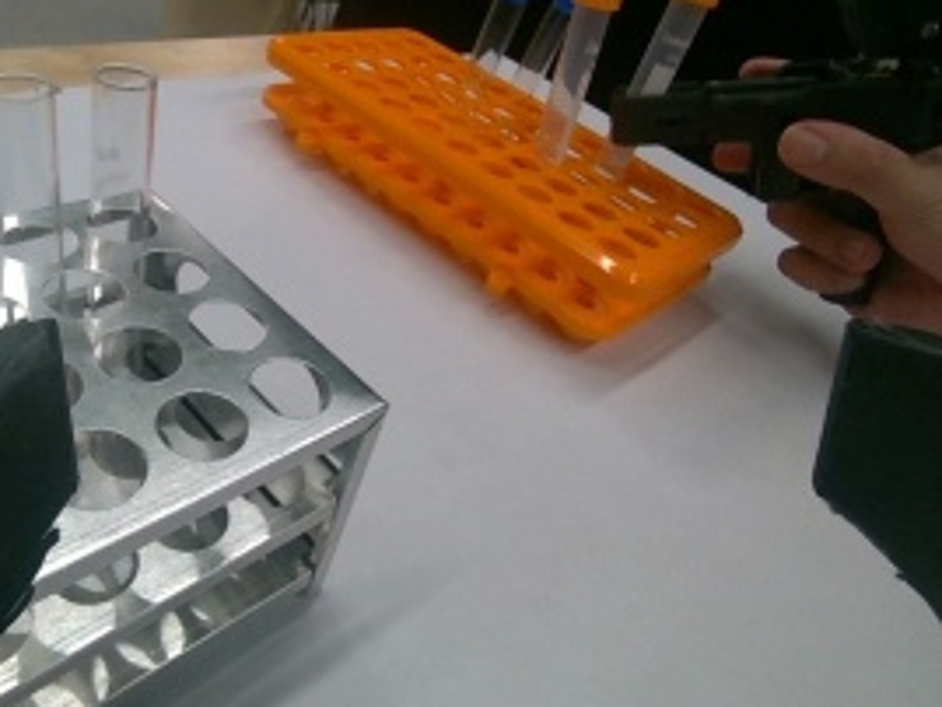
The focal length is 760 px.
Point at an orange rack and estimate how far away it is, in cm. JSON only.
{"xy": [583, 243], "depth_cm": 31.6}
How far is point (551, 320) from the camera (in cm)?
35.4
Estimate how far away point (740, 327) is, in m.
0.40
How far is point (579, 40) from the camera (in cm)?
34.3
